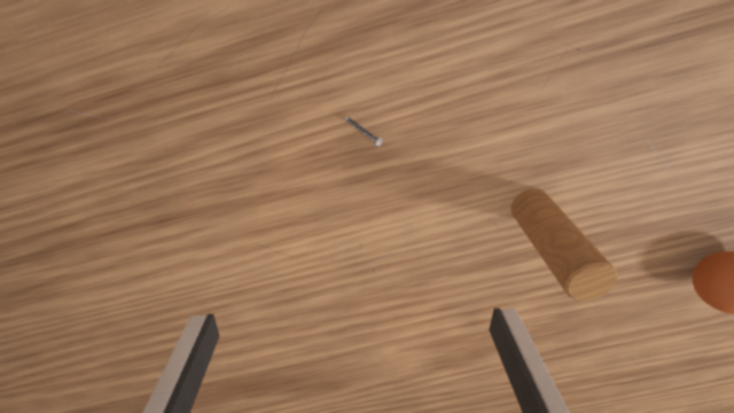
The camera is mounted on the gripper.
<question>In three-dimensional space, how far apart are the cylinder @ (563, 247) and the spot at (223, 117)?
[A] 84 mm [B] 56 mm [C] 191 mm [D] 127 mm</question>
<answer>[C] 191 mm</answer>
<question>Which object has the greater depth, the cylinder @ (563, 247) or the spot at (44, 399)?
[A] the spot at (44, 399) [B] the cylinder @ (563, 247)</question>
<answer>[A] the spot at (44, 399)</answer>
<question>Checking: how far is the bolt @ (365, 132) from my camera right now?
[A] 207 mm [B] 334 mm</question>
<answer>[A] 207 mm</answer>
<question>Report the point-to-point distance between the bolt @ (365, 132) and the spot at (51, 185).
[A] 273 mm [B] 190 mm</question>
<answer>[B] 190 mm</answer>
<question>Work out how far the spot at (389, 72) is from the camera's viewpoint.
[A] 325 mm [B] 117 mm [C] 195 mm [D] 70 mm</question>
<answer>[C] 195 mm</answer>
